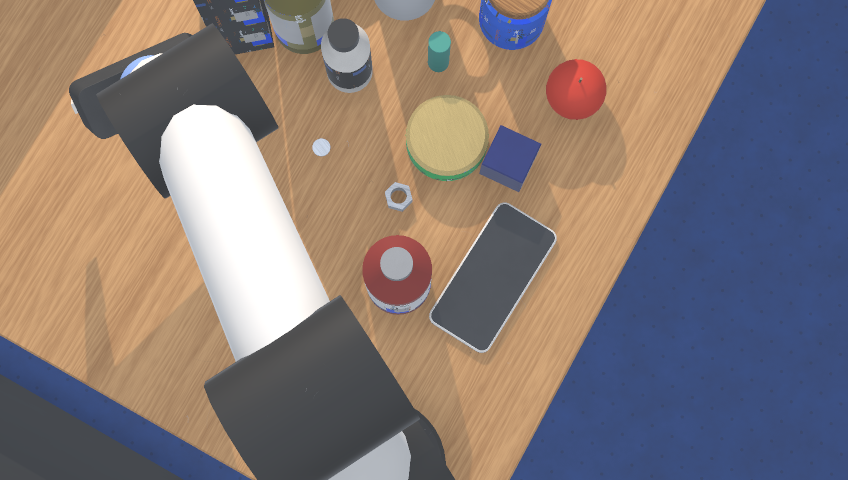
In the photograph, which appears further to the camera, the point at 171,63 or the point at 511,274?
the point at 511,274

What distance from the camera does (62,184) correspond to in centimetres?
127.2

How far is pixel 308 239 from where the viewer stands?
1264 millimetres

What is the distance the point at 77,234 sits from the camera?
1.263m

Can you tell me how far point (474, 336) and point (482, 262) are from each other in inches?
3.01

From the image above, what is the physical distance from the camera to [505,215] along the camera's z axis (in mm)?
1261

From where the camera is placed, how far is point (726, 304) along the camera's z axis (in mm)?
1938

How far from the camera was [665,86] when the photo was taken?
129.4 centimetres

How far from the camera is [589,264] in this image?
4.141 feet

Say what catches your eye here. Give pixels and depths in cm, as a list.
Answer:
- nut (395, 188): 126.1 cm

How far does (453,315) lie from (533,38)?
0.988 ft

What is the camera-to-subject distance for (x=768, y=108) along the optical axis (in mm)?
1991

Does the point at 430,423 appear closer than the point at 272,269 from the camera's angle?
No

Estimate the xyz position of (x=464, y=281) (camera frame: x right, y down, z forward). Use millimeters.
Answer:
(41, 42, 1250)

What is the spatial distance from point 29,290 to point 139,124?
381mm

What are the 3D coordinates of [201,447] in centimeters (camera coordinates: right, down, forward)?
(-22.4, 20.9, 122.9)

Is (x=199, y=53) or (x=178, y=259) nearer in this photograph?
(x=199, y=53)

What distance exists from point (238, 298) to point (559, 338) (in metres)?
0.483
